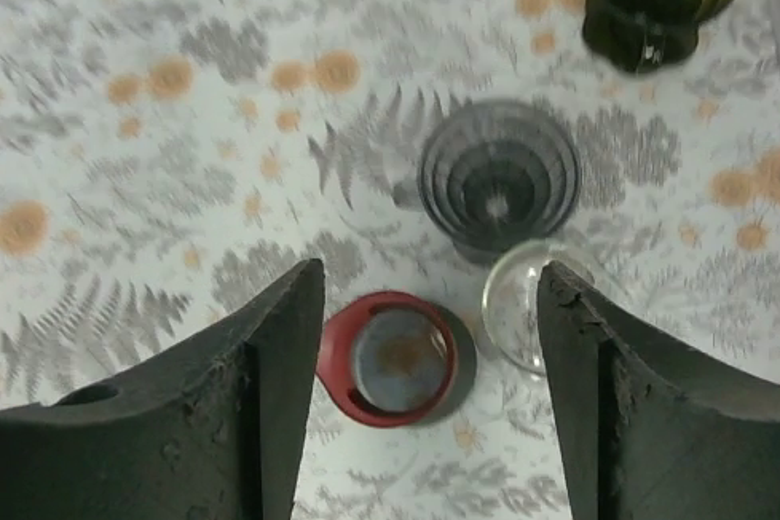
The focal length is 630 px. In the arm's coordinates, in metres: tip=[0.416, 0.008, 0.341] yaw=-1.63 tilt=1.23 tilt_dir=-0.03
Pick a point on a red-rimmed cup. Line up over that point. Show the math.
Red-rimmed cup: pixel (388, 350)
Going straight down, the gripper lands at: (472, 374)
Gap right in the picture ≈ -0.061 m
Gap up in the picture ≈ 0.018 m
Picture right, in the arm's axes = (cos(yaw), sin(yaw)) = (cos(-1.63), sin(-1.63)) = (-0.059, -0.998)
Picture up, in the arm's axes = (-sin(yaw), cos(yaw)) = (0.998, -0.059)
Move = gap right × picture right + gap up × picture up = -0.061 × (-0.059, -0.998) + 0.018 × (0.998, -0.059) = (0.022, 0.060) m
New position = tip + move = (0.416, 0.008) + (0.022, 0.060) = (0.438, 0.068) m
Length of the move = √(0.022² + 0.060²) = 0.064 m
Lined up before the move (within 0.02 m)? 0.064 ≥ 0.02, so no
